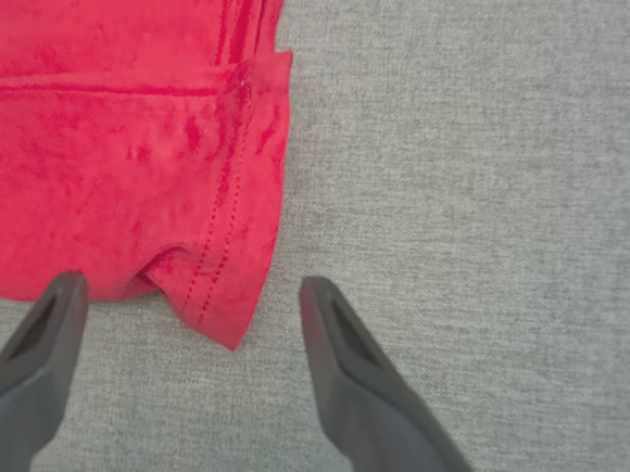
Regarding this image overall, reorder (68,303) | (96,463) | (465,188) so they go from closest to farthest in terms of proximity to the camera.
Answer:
(68,303), (96,463), (465,188)

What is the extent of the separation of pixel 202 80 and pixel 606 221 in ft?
0.406

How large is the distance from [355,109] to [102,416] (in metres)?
0.125

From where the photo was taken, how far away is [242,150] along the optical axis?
0.492 feet

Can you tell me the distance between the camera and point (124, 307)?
0.523 feet

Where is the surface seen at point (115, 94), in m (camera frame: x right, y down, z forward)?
(-0.062, -0.045, 0.160)

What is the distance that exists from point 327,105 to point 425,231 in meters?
0.049

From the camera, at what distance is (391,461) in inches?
2.90

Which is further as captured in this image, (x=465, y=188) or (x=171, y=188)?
(x=465, y=188)

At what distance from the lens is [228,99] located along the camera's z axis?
16.2 cm

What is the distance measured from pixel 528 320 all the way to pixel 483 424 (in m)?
0.032

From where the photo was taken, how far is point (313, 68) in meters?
0.179

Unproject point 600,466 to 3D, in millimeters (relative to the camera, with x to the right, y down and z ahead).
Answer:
(74, 61, 162)

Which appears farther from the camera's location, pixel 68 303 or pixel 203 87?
pixel 203 87

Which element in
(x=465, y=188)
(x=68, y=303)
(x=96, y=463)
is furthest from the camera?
(x=465, y=188)

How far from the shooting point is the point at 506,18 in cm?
18.8

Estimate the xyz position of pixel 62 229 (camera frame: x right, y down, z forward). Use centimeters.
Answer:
(-7.6, -0.2, 15.2)

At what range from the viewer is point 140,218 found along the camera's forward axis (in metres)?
0.150

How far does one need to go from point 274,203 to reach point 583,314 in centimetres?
9.1

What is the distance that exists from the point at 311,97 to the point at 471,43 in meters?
0.052

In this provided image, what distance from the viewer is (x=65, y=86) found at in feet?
0.519

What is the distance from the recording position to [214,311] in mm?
146

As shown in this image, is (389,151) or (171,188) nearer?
(171,188)
